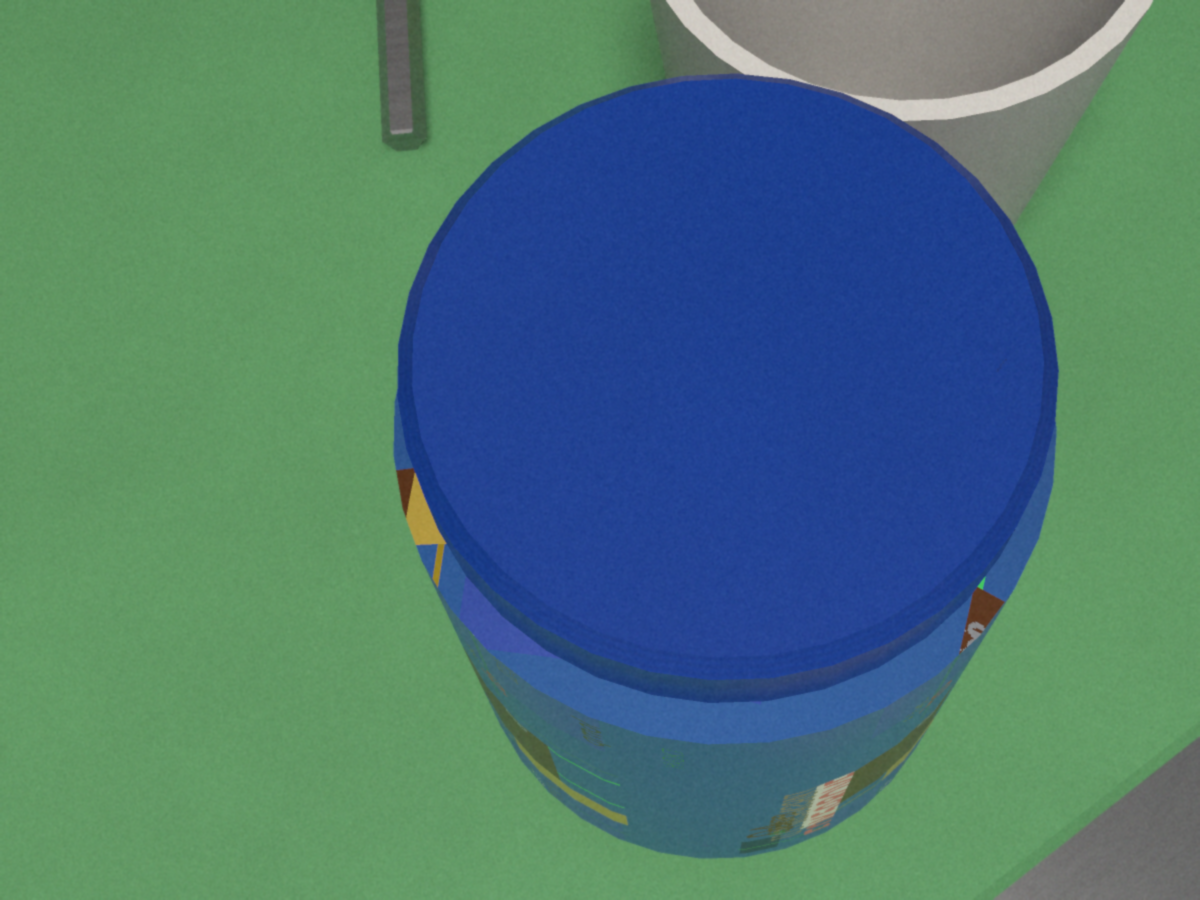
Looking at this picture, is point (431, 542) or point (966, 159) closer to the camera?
point (431, 542)

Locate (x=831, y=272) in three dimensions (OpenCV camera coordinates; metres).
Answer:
(0.026, -0.020, 0.200)

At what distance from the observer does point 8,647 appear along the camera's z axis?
316mm

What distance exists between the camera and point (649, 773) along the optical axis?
225 mm

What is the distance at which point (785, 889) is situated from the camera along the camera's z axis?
29.5 centimetres

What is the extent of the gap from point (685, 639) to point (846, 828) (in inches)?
4.91

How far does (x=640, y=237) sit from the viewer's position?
0.666ft

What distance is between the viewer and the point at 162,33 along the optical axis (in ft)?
1.19

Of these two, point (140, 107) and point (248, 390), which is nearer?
point (248, 390)

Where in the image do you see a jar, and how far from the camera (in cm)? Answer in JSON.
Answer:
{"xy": [724, 449], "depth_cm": 19.3}

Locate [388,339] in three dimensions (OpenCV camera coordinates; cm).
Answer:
(-4.0, -2.1, 33.4)

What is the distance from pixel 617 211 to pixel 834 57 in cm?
12.8

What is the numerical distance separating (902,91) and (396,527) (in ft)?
0.40

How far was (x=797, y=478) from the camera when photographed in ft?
0.63

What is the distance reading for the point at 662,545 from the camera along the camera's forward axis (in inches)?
7.47

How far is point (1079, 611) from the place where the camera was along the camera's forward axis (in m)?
0.31

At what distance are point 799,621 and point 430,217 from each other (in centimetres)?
17.8

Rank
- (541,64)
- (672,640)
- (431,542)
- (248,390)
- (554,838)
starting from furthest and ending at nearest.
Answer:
(541,64) > (248,390) > (554,838) > (431,542) > (672,640)
